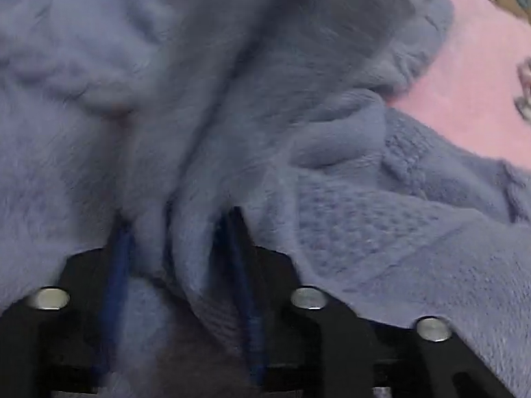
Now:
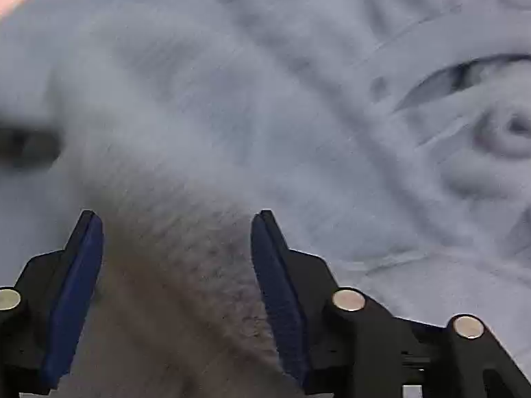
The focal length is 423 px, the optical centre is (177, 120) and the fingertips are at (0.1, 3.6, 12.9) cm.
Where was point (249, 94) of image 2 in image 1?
[23, 142]
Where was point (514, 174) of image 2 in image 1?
[355, 129]
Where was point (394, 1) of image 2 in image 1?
[158, 3]
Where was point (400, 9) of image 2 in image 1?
[167, 9]
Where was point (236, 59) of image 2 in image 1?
[0, 108]
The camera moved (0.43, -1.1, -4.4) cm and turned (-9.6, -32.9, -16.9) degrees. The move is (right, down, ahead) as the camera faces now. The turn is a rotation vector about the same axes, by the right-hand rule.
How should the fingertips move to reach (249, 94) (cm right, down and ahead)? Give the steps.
In image 1: (23, 142)
Lens distortion: too large to triangulate
Estimated depth ≈ 21.2 cm
Right of the camera = (x - centre x) × depth / focal length = (249 - 177) × 21.2 / 423 = 3.6 cm
Down from the camera = (y - centre y) × depth / focal length = (94 - 120) × 21.2 / 423 = -1.3 cm
Offset = (right, down, depth) - fingertips = (3.6, -1.3, 21.2) - (0.1, 3.6, 12.9) = (3.5, -4.9, 8.3) cm
Between the fingers? no
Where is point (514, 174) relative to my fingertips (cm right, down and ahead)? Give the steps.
In image 1: (355, 129)
Lens distortion: too large to triangulate
Estimated depth ≈ 15.5 cm
Right of the camera ≈ 16.4 cm
Down from the camera ≈ 2.6 cm
Offset = (right, down, depth) - fingertips = (16.4, 2.6, 15.5) - (0.1, 3.6, 12.9) = (16.3, -1.0, 2.6) cm
Between the fingers? no
